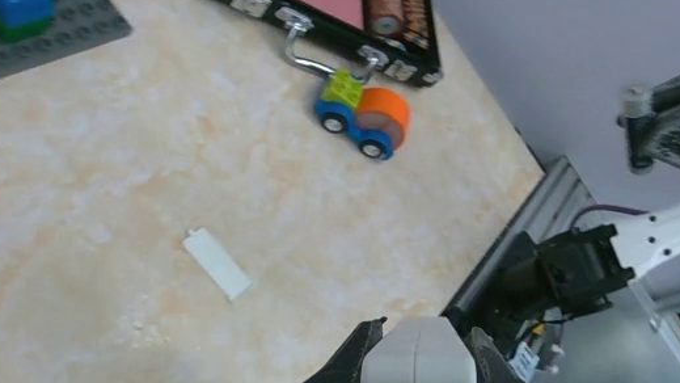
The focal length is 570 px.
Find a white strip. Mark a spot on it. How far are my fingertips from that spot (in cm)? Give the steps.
Where the fingertips would meet: pixel (419, 341), depth: about 14.9 cm
White strip: pixel (199, 244), depth: about 44.3 cm
Forward = object depth - fingertip depth = 44.3 - 14.9 = 29.4 cm
Right of the fingertips: about -17.2 cm
Down from the fingertips: about -3.7 cm
Total distance = sqrt(forward^2 + right^2 + down^2) = sqrt(29.4^2 + (-17.2)^2 + (-3.7)^2) = 34.3 cm
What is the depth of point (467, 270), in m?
0.652
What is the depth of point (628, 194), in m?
0.883
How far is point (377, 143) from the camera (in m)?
0.582
